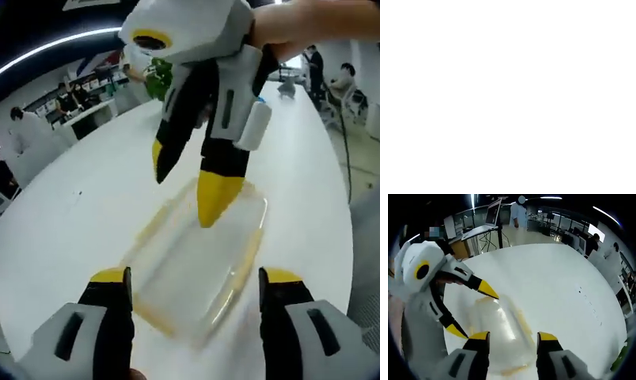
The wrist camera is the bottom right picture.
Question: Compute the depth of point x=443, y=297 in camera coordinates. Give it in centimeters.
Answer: About 27.5 centimeters.

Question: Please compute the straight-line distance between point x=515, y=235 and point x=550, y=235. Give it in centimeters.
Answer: About 214.9 centimeters.

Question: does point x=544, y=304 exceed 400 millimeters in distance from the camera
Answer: No.

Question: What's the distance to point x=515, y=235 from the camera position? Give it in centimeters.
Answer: About 261.0 centimeters.

